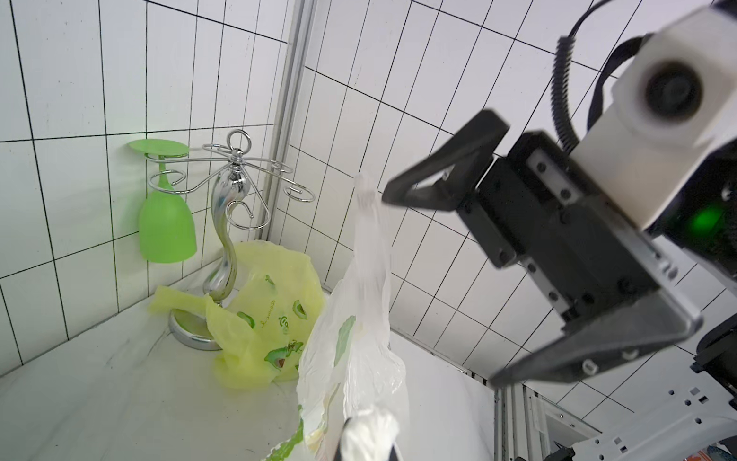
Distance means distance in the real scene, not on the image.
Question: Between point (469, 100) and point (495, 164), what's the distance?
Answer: roughly 0.448 m

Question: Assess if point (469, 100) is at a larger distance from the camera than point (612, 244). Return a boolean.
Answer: true

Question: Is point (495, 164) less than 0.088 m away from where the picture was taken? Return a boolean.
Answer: false

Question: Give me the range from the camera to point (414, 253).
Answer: roughly 0.736 m

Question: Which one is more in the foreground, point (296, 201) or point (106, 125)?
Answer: point (106, 125)

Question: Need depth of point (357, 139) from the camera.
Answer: roughly 0.701 m

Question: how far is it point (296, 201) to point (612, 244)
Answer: roughly 0.713 m

